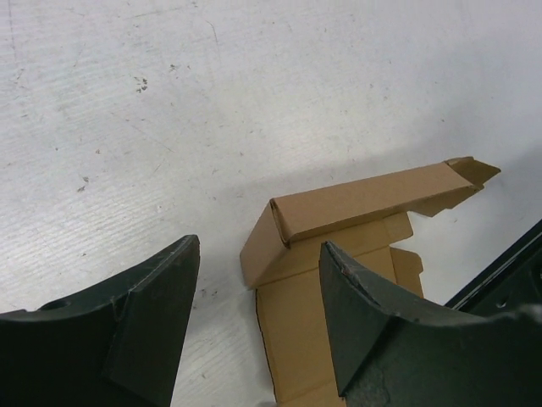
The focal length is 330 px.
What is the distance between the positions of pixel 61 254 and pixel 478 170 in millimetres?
275

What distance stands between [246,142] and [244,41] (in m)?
0.08

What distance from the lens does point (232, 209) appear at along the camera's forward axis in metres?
0.24

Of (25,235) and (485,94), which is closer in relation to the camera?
(25,235)

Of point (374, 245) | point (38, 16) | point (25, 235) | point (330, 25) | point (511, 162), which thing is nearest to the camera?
point (25, 235)

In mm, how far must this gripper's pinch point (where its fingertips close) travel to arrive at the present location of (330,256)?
39

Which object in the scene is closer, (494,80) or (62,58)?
(62,58)

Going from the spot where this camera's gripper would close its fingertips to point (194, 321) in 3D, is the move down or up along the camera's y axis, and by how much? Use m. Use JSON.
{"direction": "down", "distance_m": 0.057}

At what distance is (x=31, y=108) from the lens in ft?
0.66

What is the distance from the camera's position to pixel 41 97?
0.671 feet

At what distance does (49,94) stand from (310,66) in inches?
7.67

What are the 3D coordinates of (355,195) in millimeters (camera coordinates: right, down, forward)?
(46, -6, 178)

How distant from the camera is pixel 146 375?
9.0 centimetres

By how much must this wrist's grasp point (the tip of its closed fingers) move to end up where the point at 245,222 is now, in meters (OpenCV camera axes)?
(-0.012, -0.006, 0.090)

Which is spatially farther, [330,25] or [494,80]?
[494,80]

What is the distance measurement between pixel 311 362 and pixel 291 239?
0.407ft

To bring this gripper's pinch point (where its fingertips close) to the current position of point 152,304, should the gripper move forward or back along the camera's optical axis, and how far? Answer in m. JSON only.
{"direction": "back", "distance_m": 0.056}

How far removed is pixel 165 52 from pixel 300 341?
8.97 inches

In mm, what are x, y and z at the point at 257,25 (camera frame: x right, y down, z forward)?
(-10, -148, 270)

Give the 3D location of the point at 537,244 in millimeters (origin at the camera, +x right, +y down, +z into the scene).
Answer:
(288, 40, 353)

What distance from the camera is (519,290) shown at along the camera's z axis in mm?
332

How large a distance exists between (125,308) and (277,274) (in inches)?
6.62

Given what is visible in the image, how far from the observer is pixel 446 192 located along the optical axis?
0.20 metres

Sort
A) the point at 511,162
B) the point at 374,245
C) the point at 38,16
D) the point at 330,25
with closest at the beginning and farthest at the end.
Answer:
the point at 38,16 < the point at 374,245 < the point at 330,25 < the point at 511,162

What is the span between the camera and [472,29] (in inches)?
14.65

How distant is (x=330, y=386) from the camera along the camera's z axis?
0.24m

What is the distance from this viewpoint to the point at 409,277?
0.893 feet
